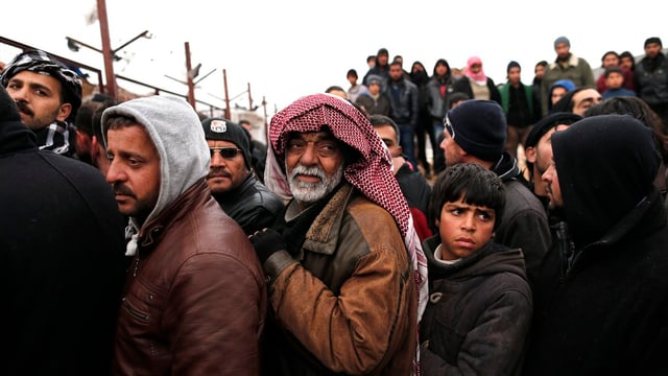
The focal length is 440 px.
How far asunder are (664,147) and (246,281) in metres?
2.75

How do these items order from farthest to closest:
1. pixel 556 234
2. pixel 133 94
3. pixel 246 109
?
pixel 246 109 → pixel 133 94 → pixel 556 234

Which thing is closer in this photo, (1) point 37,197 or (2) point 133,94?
(1) point 37,197

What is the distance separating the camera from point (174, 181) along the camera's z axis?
1.58m

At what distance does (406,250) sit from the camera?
1.82 metres

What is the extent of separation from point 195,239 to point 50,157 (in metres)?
0.65

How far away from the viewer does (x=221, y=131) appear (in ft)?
10.4

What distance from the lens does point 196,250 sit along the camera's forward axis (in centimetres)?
143

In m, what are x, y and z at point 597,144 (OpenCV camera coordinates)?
(0.94, -0.16, 1.59)

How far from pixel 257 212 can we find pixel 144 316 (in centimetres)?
128

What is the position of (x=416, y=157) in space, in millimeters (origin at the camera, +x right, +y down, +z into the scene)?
(1831, -679, 9773)

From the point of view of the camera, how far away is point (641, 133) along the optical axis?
155 cm

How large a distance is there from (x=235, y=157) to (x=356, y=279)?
71.6 inches

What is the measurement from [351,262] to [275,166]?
760 millimetres

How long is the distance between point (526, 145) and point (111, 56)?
225 inches

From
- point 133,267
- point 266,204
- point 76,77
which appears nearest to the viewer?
point 133,267

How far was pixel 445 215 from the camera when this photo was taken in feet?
7.47

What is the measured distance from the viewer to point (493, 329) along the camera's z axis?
182cm

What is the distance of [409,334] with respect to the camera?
1.76 m

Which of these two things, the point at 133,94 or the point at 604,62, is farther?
the point at 604,62

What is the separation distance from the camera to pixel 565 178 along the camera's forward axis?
1692mm

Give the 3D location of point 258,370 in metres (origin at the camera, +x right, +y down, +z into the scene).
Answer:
(-0.25, 0.59, 1.44)

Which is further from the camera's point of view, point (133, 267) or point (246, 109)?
point (246, 109)
